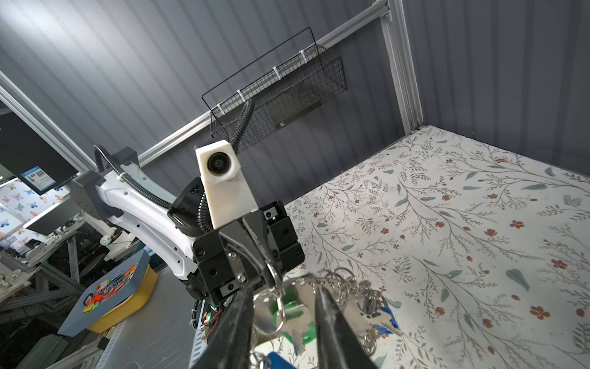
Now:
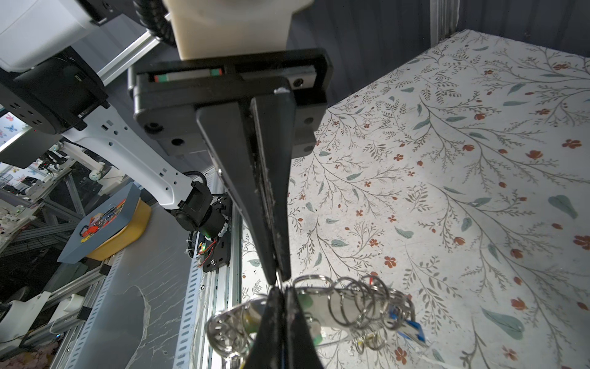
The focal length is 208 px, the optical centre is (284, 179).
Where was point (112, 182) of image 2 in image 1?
[120, 247]
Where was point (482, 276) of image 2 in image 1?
[462, 346]
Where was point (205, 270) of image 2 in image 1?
[208, 343]
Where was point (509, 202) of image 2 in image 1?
[476, 274]
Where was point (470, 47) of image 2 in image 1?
[433, 139]
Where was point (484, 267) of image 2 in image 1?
[462, 337]
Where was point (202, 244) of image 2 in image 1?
[207, 315]
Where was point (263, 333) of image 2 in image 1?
moved
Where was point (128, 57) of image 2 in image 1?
[162, 146]
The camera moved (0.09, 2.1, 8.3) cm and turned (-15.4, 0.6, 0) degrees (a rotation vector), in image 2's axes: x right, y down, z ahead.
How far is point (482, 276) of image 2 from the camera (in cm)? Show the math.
In image 1: (462, 346)
Lens distortion: small, but non-square pixels can throw off triangulation
Depth by eye ≈ 25.4 cm
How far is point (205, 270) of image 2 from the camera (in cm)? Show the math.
In image 1: (208, 343)
Lens distortion: small, but non-square pixels can throw off triangulation
Depth by eye ≈ 46.8 cm
